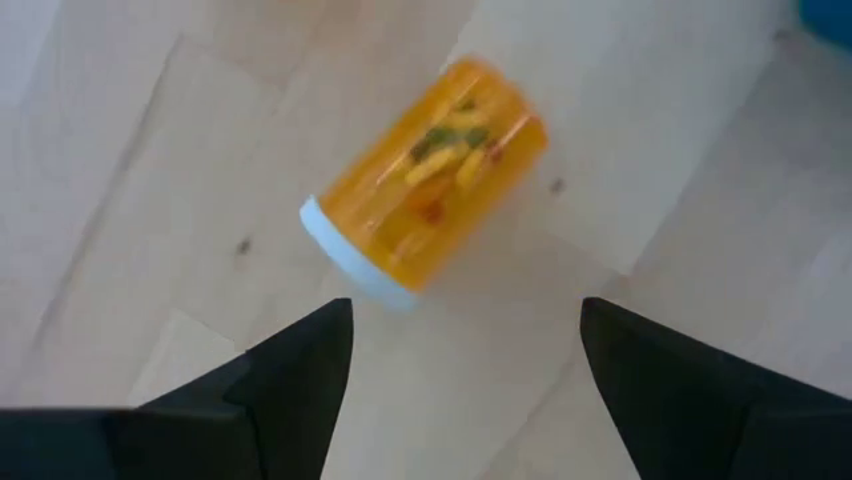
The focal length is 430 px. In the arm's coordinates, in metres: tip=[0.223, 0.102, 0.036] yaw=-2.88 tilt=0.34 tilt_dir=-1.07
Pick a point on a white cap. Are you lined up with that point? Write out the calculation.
White cap: at (380, 286)
Spot straight below the gripper: (468, 294)
Offset right in the picture ~ -0.025 m
Offset up in the picture ~ 0.007 m
Picture right, in the arm's axes = (cos(yaw), sin(yaw)) = (cos(-2.88), sin(-2.88)) = (-0.966, -0.259)
Picture up, in the arm's axes = (-sin(yaw), cos(yaw)) = (0.259, -0.966)
Move = offset right * picture right + offset up * picture up = -0.025 * (-0.966, -0.259) + 0.007 * (0.259, -0.966) = (0.026, 0.000) m
New position = tip + move = (0.223, 0.102) + (0.026, 0.000) = (0.249, 0.102) m
Distance to move = sqrt(0.026**2 + 0.000**2) = 0.026 m
Lined up (within 0.02 m)? 0.026 >= 0.02, so no
